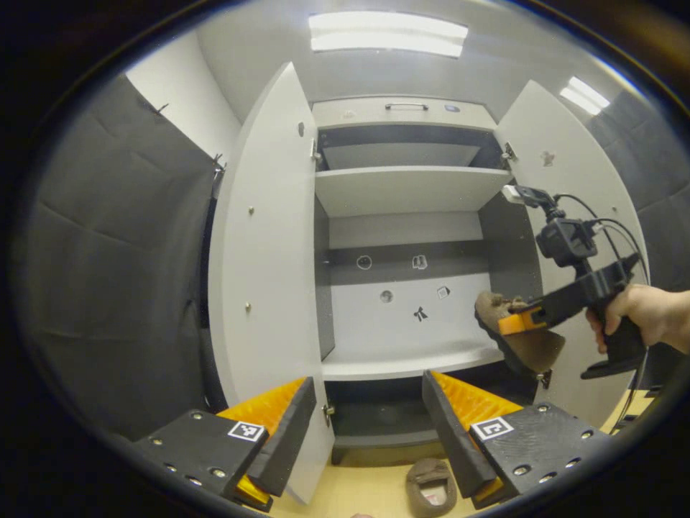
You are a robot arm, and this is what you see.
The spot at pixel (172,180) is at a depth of 34 inches.
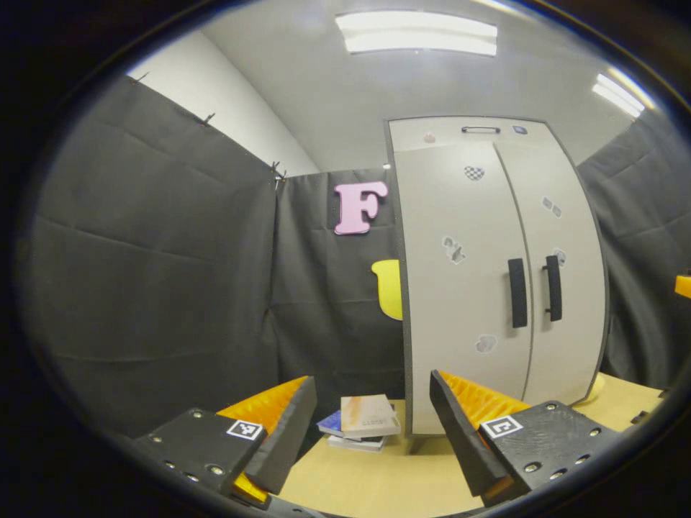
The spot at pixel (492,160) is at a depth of 18 inches.
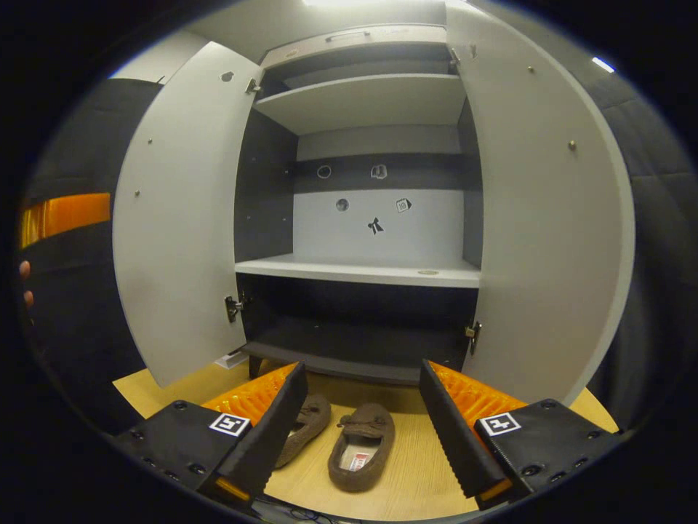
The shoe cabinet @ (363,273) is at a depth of 14 inches.
